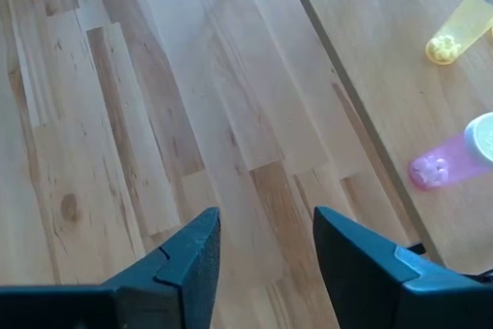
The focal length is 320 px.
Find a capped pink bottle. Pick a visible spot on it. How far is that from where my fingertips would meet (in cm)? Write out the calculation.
Where the fingertips would meet: pixel (272, 218), depth ≈ 10.9 cm
Capped pink bottle: pixel (483, 145), depth ≈ 14.0 cm
Forward = object depth − fingertip depth = 14.0 − 10.9 = 3.1 cm
Right of the fingertips ≈ 9.8 cm
Down from the fingertips ≈ -2.7 cm
Distance = √(forward² + right² + down²) = √(3.1² + 9.8² + (-2.7)²) = 10.6 cm
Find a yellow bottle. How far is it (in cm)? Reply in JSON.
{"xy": [470, 29], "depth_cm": 19.5}
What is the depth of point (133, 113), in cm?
37.0
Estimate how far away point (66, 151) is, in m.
0.354
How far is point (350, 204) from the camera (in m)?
0.345
